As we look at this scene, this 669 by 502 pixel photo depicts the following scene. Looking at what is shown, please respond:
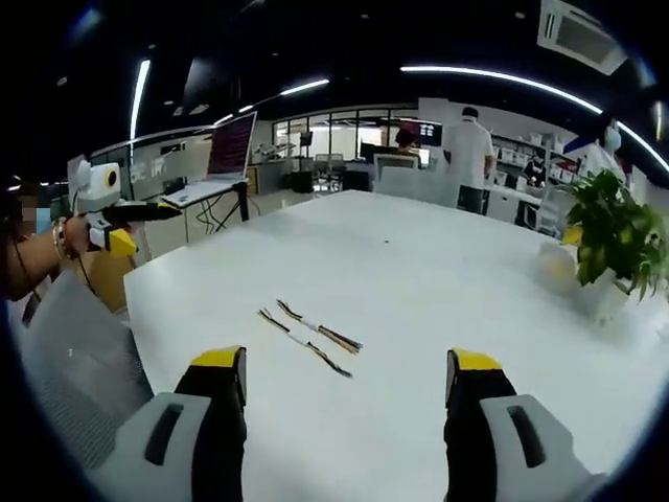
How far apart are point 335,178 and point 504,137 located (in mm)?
4204

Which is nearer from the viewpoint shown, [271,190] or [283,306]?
[283,306]

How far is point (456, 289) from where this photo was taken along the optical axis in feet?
1.269

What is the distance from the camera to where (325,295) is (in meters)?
0.377

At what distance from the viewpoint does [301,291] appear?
38.8 centimetres

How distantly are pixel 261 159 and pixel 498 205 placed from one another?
4.844 metres

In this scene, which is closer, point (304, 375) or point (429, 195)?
point (304, 375)

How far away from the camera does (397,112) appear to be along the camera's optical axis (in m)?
4.370

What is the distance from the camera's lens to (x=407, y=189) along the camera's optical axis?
1173 millimetres

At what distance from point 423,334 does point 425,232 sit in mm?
439

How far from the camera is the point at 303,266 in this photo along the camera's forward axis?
18.44 inches

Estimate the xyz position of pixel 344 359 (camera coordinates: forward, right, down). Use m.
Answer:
(0.257, 0.003, 0.132)

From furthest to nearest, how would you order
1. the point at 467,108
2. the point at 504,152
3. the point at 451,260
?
the point at 504,152
the point at 467,108
the point at 451,260

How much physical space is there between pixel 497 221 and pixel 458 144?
6.326ft

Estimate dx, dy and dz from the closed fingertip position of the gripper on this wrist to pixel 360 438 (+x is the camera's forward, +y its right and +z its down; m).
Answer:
(0.034, 0.006, 0.126)

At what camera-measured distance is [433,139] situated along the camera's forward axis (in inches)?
119.28

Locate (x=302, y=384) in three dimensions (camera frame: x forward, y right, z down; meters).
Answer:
(0.221, -0.046, 0.150)

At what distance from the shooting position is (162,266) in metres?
0.451

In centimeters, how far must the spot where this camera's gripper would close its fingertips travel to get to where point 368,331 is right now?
18.4

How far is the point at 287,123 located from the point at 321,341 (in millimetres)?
6379

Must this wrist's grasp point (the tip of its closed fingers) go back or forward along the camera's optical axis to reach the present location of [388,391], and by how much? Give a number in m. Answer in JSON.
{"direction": "forward", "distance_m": 0.084}

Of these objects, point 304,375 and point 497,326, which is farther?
point 497,326

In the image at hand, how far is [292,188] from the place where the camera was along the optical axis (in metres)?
4.747

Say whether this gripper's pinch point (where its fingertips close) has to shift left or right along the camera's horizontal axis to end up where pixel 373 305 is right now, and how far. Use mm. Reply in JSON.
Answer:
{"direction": "right", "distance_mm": 40}

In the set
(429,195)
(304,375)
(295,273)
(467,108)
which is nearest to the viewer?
(304,375)

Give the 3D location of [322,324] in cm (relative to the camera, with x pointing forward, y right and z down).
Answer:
(31.3, -2.9, 10.3)

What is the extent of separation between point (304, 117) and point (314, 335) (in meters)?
6.254
